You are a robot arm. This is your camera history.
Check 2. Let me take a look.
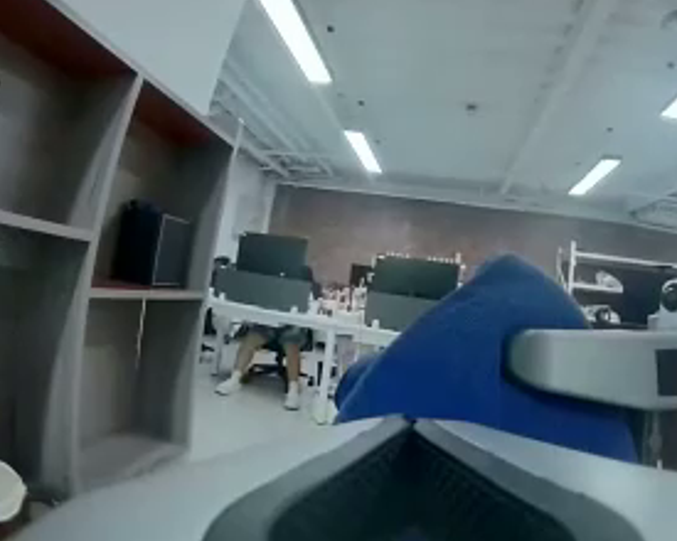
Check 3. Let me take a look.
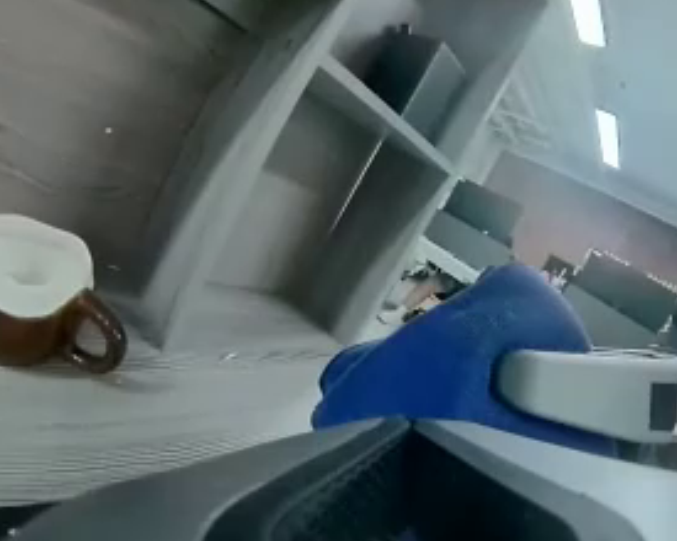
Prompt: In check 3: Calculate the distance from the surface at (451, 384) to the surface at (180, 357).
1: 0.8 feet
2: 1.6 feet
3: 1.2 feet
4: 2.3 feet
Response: 1

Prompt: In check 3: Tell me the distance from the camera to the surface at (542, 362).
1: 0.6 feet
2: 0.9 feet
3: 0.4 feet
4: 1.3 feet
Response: 3

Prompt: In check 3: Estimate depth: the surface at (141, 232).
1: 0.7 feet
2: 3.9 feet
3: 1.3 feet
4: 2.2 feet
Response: 3

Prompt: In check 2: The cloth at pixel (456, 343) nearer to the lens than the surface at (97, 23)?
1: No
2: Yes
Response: 2

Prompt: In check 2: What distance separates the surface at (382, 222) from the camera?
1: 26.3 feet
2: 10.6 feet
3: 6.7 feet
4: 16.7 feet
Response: 4

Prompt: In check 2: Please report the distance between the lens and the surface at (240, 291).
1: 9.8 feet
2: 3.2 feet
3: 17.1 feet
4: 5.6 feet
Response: 1

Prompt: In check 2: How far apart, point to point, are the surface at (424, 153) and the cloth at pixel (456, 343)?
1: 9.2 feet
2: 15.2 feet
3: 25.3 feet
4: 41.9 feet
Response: 2

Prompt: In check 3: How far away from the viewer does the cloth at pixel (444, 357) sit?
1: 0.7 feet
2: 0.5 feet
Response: 2

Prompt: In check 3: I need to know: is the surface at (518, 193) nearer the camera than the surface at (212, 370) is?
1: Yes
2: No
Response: 2

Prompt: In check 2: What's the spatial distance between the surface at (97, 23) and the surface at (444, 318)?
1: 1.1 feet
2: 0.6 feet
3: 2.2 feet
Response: 3

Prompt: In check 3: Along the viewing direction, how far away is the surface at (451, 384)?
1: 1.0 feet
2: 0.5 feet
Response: 2

